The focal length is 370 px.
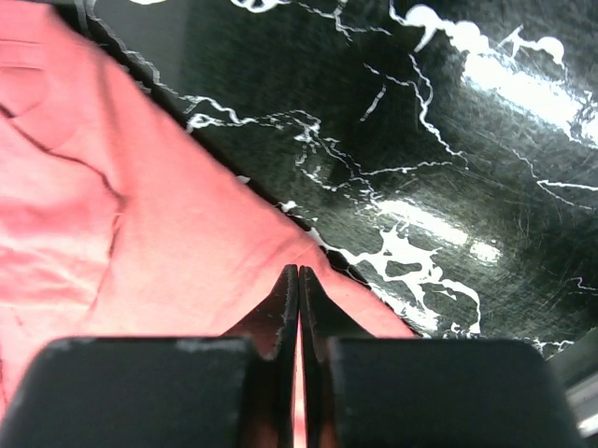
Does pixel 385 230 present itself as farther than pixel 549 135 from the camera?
Yes

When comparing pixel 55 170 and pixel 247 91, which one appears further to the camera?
pixel 55 170

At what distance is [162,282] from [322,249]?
109mm

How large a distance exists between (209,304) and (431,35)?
0.18 m

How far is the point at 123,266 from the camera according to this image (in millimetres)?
229

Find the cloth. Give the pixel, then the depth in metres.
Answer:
(140,215), 0.203 metres

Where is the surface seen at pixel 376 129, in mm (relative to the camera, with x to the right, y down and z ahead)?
(29, -40, 147)

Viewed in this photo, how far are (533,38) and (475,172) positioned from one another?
48 millimetres

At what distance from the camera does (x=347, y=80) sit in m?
0.14

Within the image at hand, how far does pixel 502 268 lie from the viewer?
16.3 centimetres

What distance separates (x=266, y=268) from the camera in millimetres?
198

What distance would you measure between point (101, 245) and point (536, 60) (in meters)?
0.23

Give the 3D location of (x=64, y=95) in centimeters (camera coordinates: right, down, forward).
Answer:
(-11.2, -6.3, 17.1)

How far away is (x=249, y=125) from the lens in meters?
0.16

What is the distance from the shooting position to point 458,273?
0.17m

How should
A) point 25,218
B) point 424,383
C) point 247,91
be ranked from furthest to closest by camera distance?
point 25,218
point 247,91
point 424,383

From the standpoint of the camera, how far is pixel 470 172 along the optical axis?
14.5cm

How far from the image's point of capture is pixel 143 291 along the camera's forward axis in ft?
0.78
